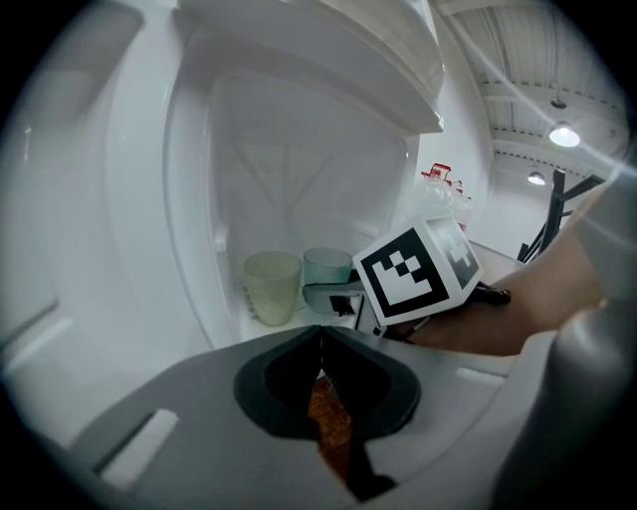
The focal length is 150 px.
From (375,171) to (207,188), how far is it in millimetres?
234

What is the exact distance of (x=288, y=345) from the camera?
0.242 ft

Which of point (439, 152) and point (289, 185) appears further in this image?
point (439, 152)

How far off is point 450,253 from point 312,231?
0.903ft

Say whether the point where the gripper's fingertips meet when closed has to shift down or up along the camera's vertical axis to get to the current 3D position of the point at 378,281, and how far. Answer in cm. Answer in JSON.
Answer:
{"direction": "up", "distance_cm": 3.2}

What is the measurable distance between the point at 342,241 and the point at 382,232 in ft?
0.33

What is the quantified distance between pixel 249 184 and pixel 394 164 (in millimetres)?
235

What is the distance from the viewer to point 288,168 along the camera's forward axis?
252 mm

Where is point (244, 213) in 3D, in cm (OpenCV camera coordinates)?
(-13.5, -7.0, 24.4)

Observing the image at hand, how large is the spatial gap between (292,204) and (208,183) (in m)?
0.20

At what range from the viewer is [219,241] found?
0.393ft

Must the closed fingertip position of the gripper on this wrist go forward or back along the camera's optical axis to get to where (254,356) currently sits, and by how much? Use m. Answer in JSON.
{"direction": "back", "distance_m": 0.049}

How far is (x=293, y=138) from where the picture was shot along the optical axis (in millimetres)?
230

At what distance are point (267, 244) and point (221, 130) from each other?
21.5 centimetres

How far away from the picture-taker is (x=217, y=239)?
11.7 centimetres

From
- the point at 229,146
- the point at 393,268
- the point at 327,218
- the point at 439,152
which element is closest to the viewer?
the point at 393,268

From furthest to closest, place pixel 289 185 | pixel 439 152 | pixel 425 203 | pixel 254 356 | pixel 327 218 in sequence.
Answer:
pixel 439 152 > pixel 425 203 > pixel 327 218 > pixel 289 185 > pixel 254 356

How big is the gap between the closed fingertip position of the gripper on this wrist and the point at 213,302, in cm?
11.1

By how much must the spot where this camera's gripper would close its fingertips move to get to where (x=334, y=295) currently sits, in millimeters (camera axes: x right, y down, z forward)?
(8, -7, 53)

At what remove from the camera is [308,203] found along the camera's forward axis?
30.0 centimetres

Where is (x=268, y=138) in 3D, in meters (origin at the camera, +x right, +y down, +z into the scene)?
(-0.089, -0.194, 0.211)

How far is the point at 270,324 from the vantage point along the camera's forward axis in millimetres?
208

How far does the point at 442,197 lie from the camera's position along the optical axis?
65.0cm

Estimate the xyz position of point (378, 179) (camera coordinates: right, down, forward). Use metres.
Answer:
(0.094, -0.119, 0.220)

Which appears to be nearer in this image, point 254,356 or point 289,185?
point 254,356

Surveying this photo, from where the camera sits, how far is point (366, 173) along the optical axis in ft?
0.78

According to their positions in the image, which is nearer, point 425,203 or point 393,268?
point 393,268
